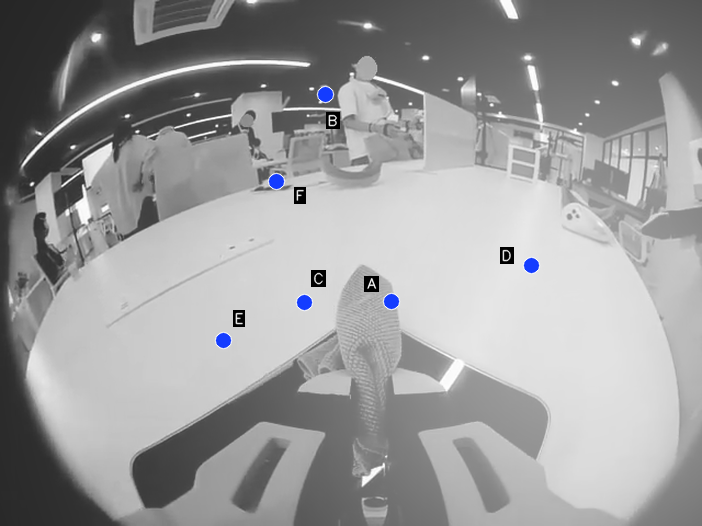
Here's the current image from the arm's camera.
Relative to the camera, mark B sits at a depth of 493.1 cm.
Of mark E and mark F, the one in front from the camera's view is mark E.
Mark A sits 13.2 cm from the camera.
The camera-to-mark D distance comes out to 23.9 cm.
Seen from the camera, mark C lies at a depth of 20.2 cm.
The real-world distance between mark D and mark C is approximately 27.1 cm.
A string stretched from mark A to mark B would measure 681.9 cm.
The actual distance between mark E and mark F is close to 76.0 cm.
